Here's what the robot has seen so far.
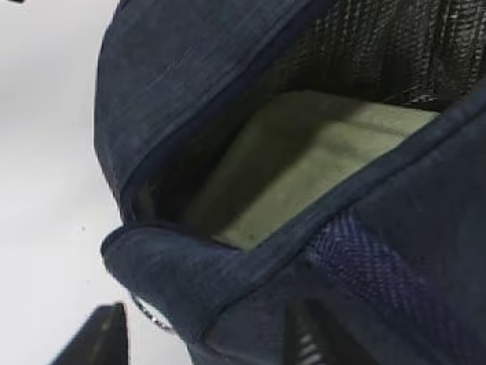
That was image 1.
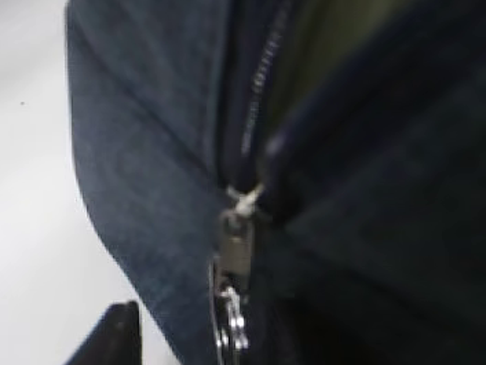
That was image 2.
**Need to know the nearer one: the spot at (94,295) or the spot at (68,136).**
spot at (94,295)

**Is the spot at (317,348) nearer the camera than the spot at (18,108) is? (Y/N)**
Y.

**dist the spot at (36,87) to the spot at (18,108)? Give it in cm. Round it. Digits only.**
1

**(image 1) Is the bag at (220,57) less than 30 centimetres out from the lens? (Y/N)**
Y.

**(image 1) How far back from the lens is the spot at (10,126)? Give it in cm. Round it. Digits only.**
48

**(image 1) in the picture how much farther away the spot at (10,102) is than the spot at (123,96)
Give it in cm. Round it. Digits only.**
29

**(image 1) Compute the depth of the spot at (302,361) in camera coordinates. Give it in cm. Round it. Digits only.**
10

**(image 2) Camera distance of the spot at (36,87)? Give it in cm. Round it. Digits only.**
23

